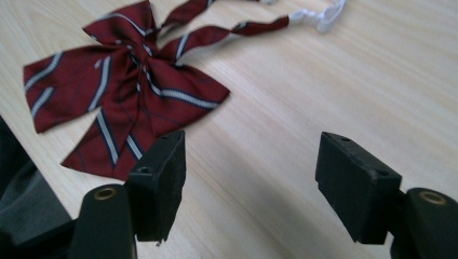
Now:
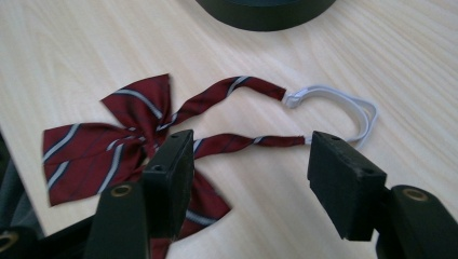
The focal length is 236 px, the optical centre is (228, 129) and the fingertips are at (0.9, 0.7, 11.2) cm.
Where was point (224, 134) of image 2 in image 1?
[208, 27]
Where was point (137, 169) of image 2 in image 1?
[129, 77]
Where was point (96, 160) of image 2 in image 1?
[84, 81]
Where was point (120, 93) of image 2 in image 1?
[102, 18]
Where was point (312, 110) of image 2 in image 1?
[289, 3]
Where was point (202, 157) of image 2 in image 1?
[189, 50]
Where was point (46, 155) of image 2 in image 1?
[28, 85]
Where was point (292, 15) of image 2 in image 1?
out of view
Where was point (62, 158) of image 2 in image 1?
[45, 85]
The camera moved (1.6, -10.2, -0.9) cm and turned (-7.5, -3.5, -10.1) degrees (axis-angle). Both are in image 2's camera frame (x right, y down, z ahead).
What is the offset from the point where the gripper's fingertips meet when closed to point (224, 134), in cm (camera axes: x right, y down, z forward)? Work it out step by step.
Match in image 1: (208, 27)
Lens distortion: small
Corrected for the turn = (208, 27) rotated by (7.5, 3.5, 10.1) degrees = (244, -13)
Shift in y = -13 − 134 = -147 px
Pixels from centre = -13 − 129 = -142 px
Depth = (focal length × move down − pixels from centre × move ahead) ÷ shift = (236 × (-10.2) − (-142) × (-0.9)) ÷ (-147) = (-2407.2 − 127.8) ÷ (-147) = -2535 ÷ (-147) = 17.2 cm
Right of the camera = (x − centre x) × depth ÷ focal length = (224 − 228) × 17.2 ÷ 236 = -0.3 cm
Down from the camera = (y − centre y) × depth ÷ focal length = (134 − 129) × 17.2 ÷ 236 = 0.4 cm
Offset = (right, down, depth) − fingertips = (-0.3, 0.4, 17.2) − (0.9, 0.7, 11.2) = (-1.2, -0.3, 6.0) cm
Is that point where the fingertips would close? no
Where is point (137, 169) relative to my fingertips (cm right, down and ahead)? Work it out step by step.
Match in image 1: (129, 77)
Lens distortion: small
Corrected for the turn = (129, 77) rotated by (7.5, 3.5, 10.1) degrees = (155, 29)
Shift in y = 29 − 169 = -140 px
Pixels from centre = 29 − 129 = -100 px
Depth = (focal length × move down − pixels from centre × move ahead) ÷ shift = (236 × (-10.2) − (-100) × (-0.9)) ÷ (-140) = (-2407.2 − 90) ÷ (-140) = -2497.2 ÷ (-140) = 17.8 cm
Right of the camera = (x − centre x) × depth ÷ focal length = (137 − 228) × 17.8 ÷ 236 = -6.9 cm
Down from the camera = (y − centre y) × depth ÷ focal length = (169 − 129) × 17.8 ÷ 236 = 3.0 cm
Offset = (right, down, depth) − fingertips = (-6.9, 3.0, 17.8) − (0.9, 0.7, 11.2) = (-7.8, 2.3, 6.6) cm
Is that point where the fingertips would close? no
